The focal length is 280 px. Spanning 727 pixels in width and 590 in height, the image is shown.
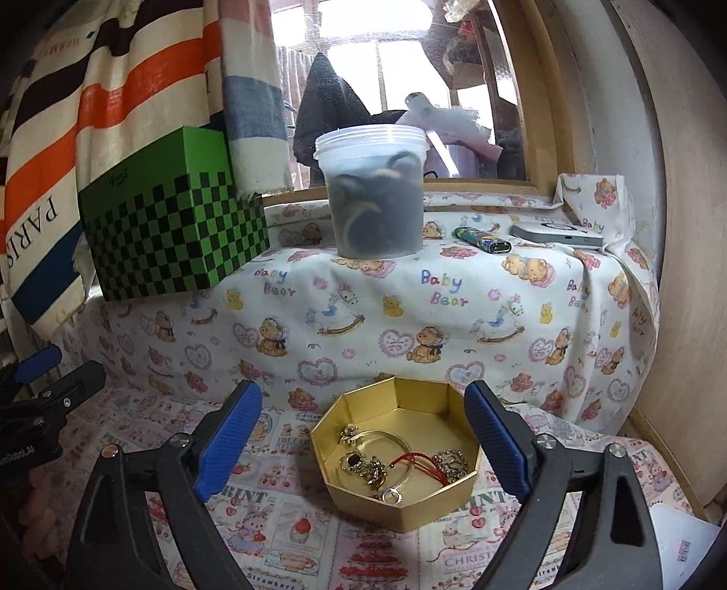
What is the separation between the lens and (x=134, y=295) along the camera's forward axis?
0.21 meters

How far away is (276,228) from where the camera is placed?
0.31m

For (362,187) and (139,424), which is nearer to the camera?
(362,187)

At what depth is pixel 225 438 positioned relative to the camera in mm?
74

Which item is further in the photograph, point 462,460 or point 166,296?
point 166,296

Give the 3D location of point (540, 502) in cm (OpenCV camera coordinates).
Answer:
(4.1, 4.5, 4.2)

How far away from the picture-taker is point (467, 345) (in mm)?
220

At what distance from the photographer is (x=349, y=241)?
0.22 meters

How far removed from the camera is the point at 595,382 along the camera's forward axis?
8.84 inches

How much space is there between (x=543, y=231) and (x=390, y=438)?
0.24 m

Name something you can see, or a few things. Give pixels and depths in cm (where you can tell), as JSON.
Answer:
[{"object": "printed cloth", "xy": [291, 536], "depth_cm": 13.5}, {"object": "gold octagonal box", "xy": [400, 495], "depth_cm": 15.9}, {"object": "red cord", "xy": [420, 465]}]

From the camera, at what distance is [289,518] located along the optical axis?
14.9cm

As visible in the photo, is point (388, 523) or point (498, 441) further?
point (388, 523)

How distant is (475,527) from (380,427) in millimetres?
124

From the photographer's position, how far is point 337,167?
0.636 ft

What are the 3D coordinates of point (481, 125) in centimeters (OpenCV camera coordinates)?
(16.8, -25.6, 31.0)

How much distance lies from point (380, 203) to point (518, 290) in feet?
0.41

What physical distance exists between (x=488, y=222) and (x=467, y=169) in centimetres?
13.2
